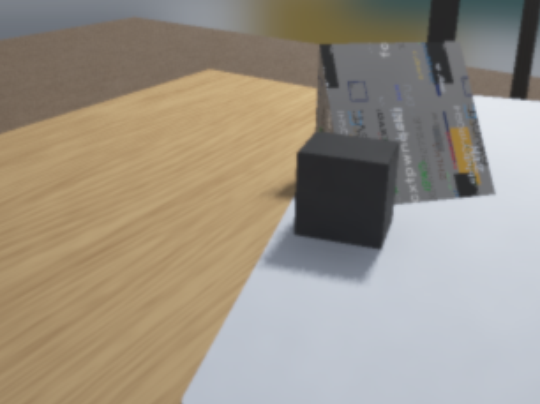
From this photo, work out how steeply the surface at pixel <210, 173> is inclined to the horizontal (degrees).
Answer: 0 degrees
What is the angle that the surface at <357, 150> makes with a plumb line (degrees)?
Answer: 89 degrees
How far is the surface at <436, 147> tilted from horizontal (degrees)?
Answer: 52 degrees
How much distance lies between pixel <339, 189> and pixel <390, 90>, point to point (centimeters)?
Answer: 15.3 centimetres
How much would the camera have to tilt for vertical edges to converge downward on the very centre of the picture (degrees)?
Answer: 65 degrees
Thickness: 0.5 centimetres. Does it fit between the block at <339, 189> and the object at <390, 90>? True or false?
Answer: true
